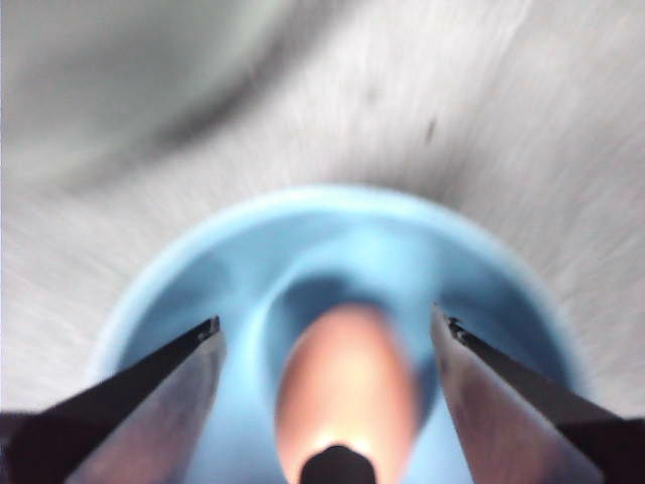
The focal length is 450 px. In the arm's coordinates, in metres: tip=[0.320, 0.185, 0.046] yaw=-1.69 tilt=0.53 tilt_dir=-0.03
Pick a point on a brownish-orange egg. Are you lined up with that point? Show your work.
Brownish-orange egg: pixel (349, 384)
Where the gripper would land: (330, 328)
Offset right in the image ~ 0.006 m
Offset up in the image ~ -0.014 m
Image right, in the arm's axes = (cos(yaw), sin(yaw)) = (cos(-1.69), sin(-1.69)) = (-0.119, -0.993)
Image up, in the arm's axes = (-sin(yaw), cos(yaw)) = (0.993, -0.119)
Move = offset right * image right + offset up * image up = 0.006 * (-0.119, -0.993) + (-0.014) * (0.993, -0.119) = (-0.015, -0.004) m
New position = tip + move = (0.320, 0.185) + (-0.015, -0.004) = (0.305, 0.181) m
Distance to move = sqrt((-0.015)**2 + (-0.004)**2) = 0.016 m
Lined up (within 0.02 m)? 0.016 < 0.02, so yes
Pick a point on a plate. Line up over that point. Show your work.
Plate: pixel (202, 291)
Where the gripper would land: (330, 328)
Offset right in the image ~ -0.034 m
Offset up in the image ~ 0.010 m
Image right, in the arm's axes = (cos(yaw), sin(yaw)) = (cos(-1.69), sin(-1.69)) = (-0.119, -0.993)
Image up, in the arm's axes = (-sin(yaw), cos(yaw)) = (0.993, -0.119)
Move = offset right * image right + offset up * image up = -0.034 * (-0.119, -0.993) + 0.010 * (0.993, -0.119) = (0.014, 0.033) m
New position = tip + move = (0.320, 0.185) + (0.014, 0.033) = (0.334, 0.218) m
Distance to move = sqrt(0.014**2 + 0.033**2) = 0.036 m
Lined up to begin with (within 0.02 m)? 0.036 >= 0.02, so no
